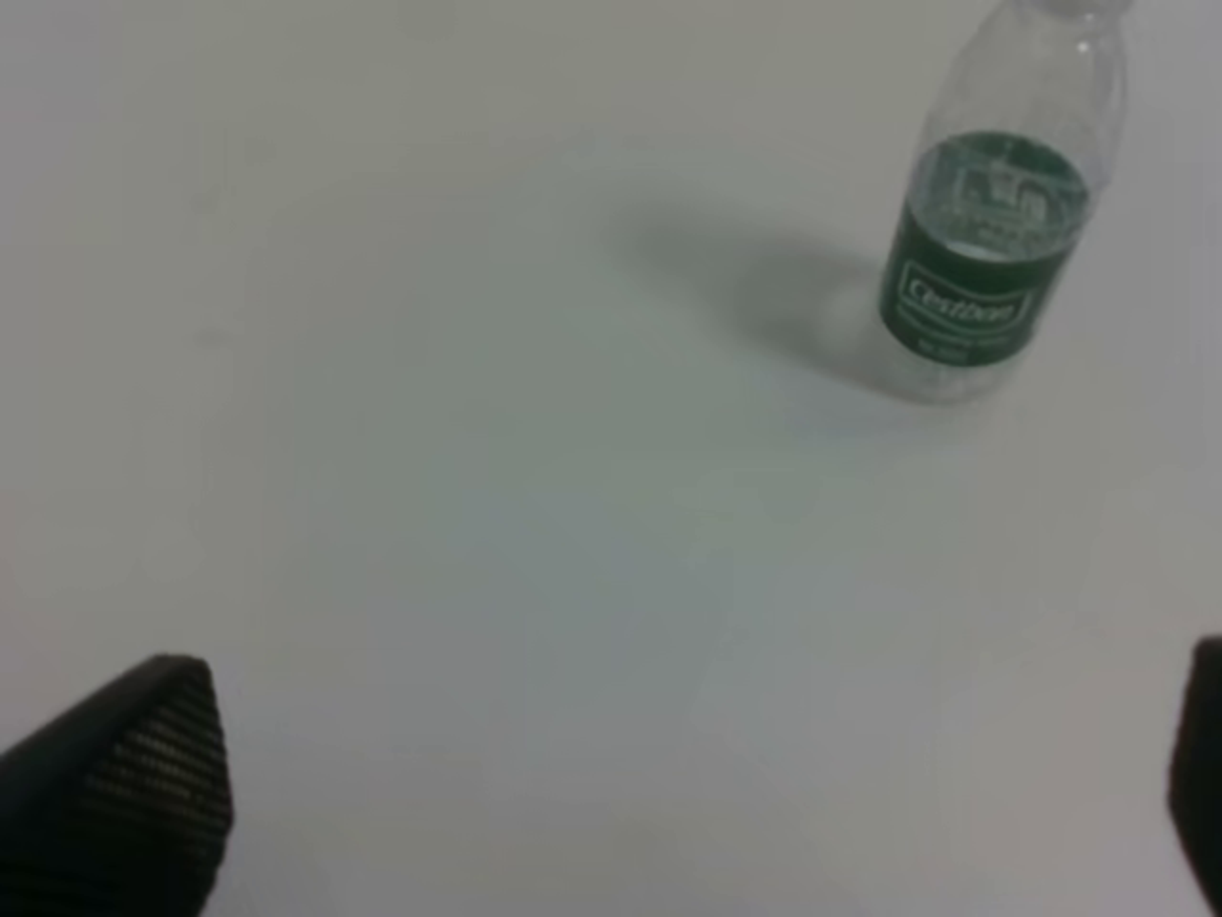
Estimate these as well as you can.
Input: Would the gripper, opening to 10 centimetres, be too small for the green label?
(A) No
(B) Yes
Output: A
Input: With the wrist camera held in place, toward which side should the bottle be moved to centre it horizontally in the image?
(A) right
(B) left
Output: B
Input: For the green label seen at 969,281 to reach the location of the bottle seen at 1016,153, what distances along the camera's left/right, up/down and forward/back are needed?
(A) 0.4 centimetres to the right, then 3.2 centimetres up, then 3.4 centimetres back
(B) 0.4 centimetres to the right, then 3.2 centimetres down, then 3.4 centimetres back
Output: A
